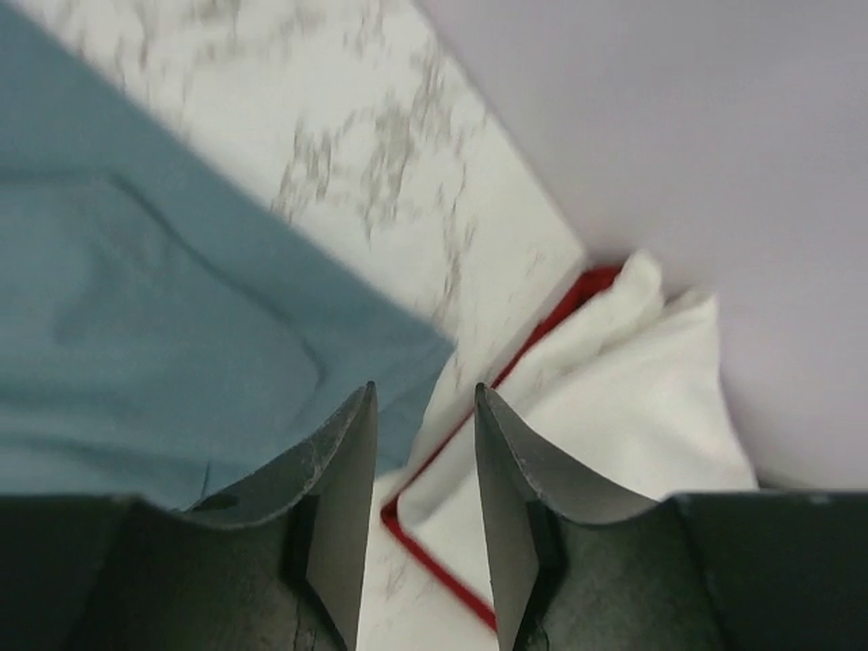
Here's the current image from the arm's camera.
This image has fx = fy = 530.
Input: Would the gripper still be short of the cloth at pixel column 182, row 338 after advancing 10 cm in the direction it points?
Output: No.
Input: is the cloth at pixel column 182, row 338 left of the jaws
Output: Yes.
